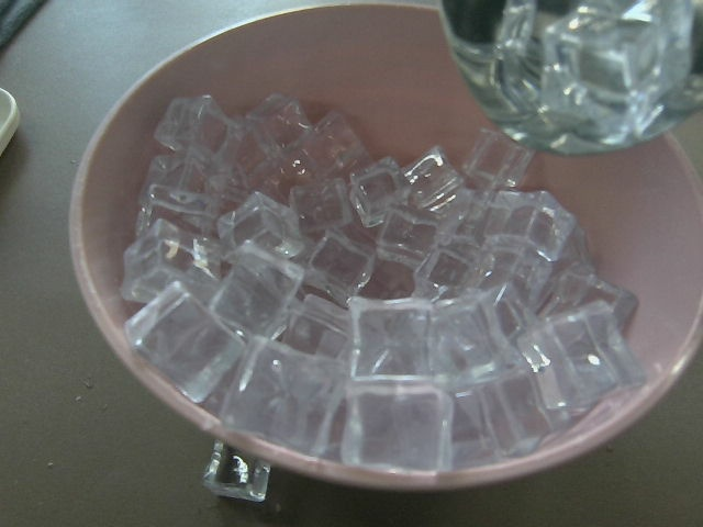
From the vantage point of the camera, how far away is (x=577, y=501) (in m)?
0.201

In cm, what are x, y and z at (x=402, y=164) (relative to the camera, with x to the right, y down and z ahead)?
(2.5, -5.0, 25.0)

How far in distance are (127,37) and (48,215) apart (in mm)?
172

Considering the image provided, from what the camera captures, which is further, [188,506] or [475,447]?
[188,506]

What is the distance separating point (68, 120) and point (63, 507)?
0.234 m

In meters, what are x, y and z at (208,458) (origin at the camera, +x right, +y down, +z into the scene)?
(-0.058, 0.077, 0.206)

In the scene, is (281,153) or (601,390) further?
(281,153)

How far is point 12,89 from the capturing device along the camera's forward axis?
337 mm

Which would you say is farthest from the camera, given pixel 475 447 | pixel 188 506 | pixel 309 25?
pixel 309 25

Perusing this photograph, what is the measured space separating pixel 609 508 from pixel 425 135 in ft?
0.578

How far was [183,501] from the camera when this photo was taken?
0.645 ft

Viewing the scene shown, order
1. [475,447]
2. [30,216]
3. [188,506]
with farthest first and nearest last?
[30,216]
[188,506]
[475,447]

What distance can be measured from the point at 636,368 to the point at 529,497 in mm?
96

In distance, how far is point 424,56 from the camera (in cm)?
23.4

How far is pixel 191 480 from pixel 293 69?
0.180 metres

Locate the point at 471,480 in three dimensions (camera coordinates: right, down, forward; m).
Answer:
(0.026, 0.047, 0.112)

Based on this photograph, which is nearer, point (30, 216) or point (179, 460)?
point (179, 460)

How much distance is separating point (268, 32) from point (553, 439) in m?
0.194

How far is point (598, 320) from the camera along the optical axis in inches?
5.61

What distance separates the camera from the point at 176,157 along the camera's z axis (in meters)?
0.195

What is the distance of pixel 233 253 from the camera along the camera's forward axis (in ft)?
0.598

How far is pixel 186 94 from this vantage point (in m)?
0.203

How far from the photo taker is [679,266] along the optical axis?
0.159m
